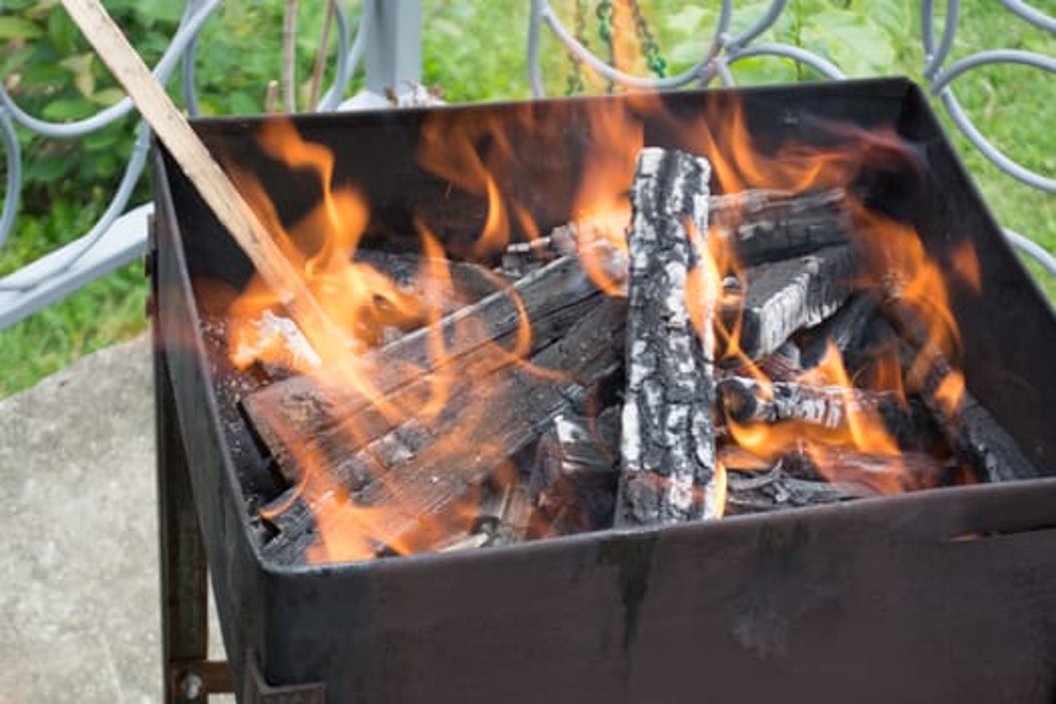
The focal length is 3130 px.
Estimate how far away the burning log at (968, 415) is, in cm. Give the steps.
Opposite edges: (881, 307), (1018, 480)
Real span ≈ 12.1 cm
Apparent span = √((1018 - 881)² + (480 - 307)²) = 221 px
Depth = focal length · real span / apparent span = 3130 · 12.1 / 221 = 171.4 cm
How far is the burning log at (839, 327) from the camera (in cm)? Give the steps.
Opposite edges: (803, 368), (877, 300)
Real span ≈ 5.7 cm
Apparent span = √((877 - 803)² + (368 - 300)²) = 100 px
Depth = focal length · real span / apparent span = 3130 · 5.7 / 100 = 178.4 cm
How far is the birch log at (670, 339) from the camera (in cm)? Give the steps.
Opposite edges: (682, 150), (663, 524)
Real span ≈ 19.6 cm
Apparent span = √((682 - 663)² + (524 - 150)²) = 374 px
Depth = focal length · real span / apparent span = 3130 · 19.6 / 374 = 164.0 cm
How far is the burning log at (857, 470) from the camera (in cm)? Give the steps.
Opposite edges: (784, 467), (954, 475)
Real span ≈ 9.0 cm
Apparent span = √((954 - 784)² + (475 - 467)²) = 170 px
Depth = focal length · real span / apparent span = 3130 · 9.0 / 170 = 165.7 cm
